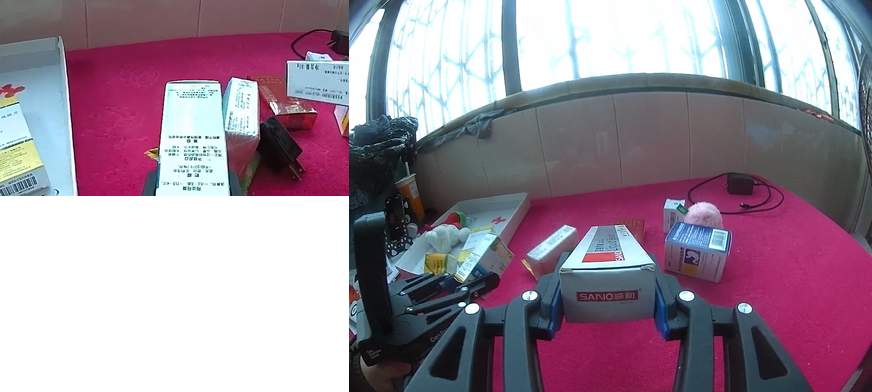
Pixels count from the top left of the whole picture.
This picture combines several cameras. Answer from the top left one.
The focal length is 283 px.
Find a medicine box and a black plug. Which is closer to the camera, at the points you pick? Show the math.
Medicine box: pixel (9, 154), depth: about 18.3 cm
Black plug: pixel (281, 151), depth: about 22.5 cm
Depths: 18.3 < 22.5
Answer: medicine box
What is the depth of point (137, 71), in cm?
37.6
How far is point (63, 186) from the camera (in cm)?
19.8
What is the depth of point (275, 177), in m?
0.229
